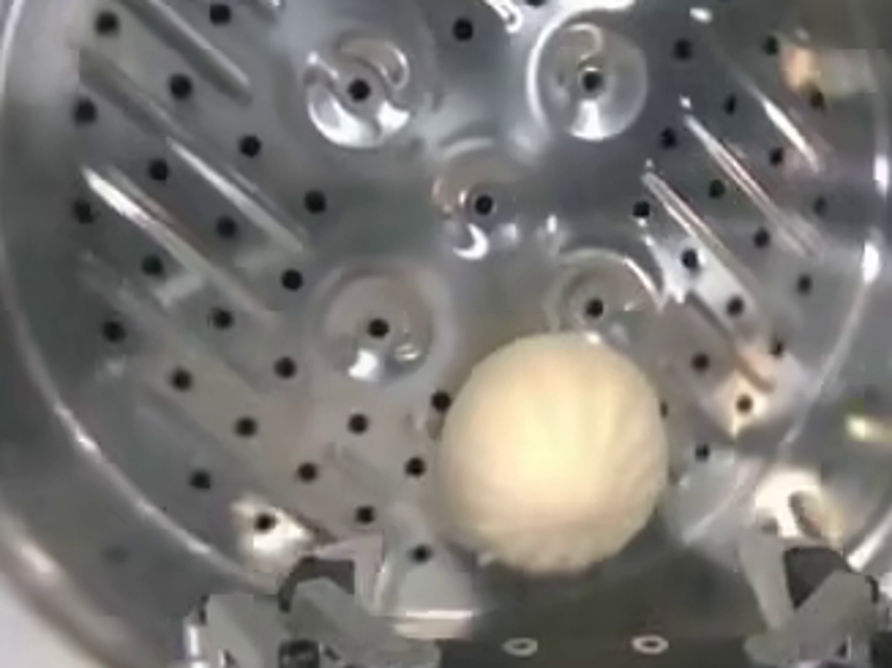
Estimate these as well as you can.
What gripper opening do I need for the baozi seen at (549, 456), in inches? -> Approximately 2.8 inches.
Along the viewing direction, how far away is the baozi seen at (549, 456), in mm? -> Approximately 247 millimeters.
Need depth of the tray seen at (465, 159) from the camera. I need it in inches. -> Approximately 11.0 inches.
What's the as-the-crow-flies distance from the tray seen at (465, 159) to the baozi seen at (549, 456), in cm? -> Approximately 9.7 centimeters.
